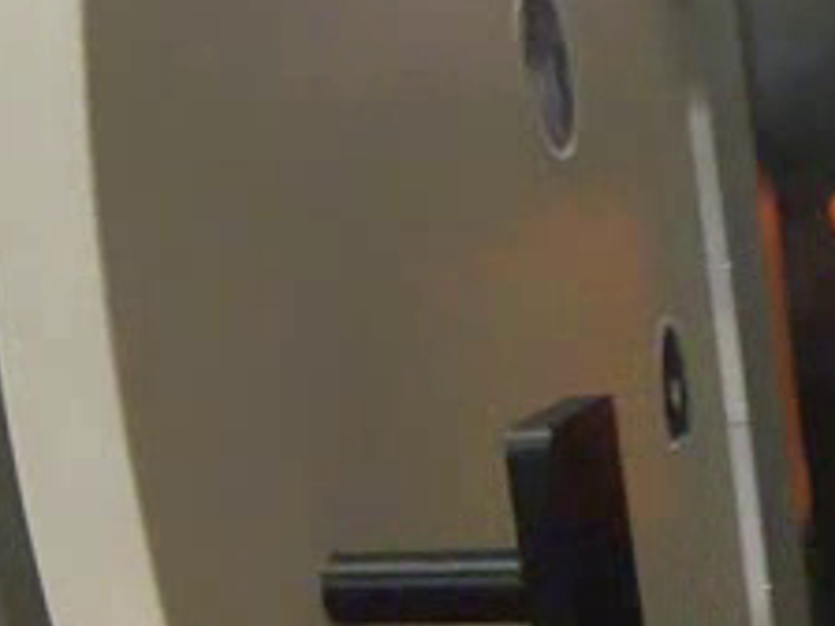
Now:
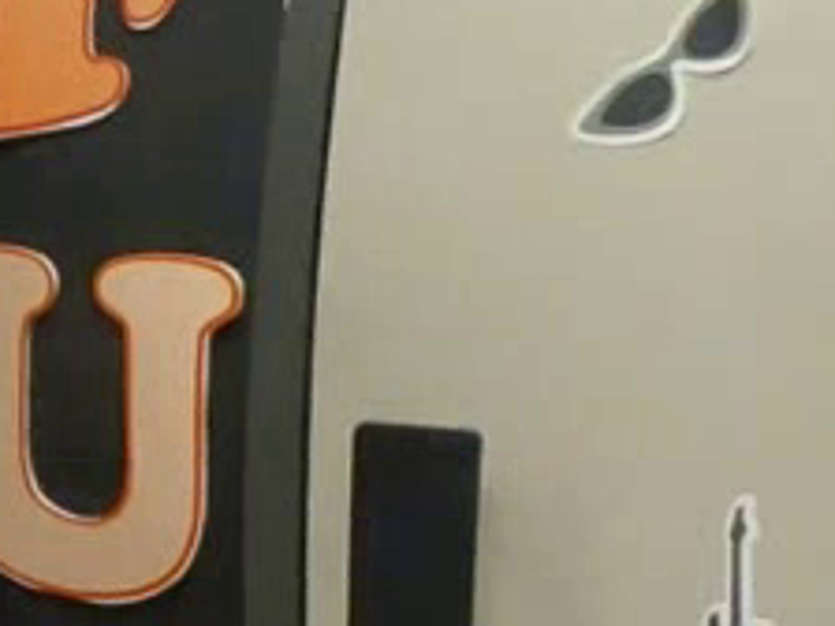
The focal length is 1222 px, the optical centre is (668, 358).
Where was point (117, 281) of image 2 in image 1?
hidden
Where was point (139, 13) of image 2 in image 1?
hidden
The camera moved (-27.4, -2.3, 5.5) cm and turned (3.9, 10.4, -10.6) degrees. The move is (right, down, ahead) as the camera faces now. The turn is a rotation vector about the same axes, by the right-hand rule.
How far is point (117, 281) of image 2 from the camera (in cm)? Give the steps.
Same point in image 1: hidden, so can't triangulate
Depth: about 77.2 cm
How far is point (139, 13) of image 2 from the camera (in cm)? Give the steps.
Same point in image 1: hidden, so can't triangulate
Depth: about 78.4 cm
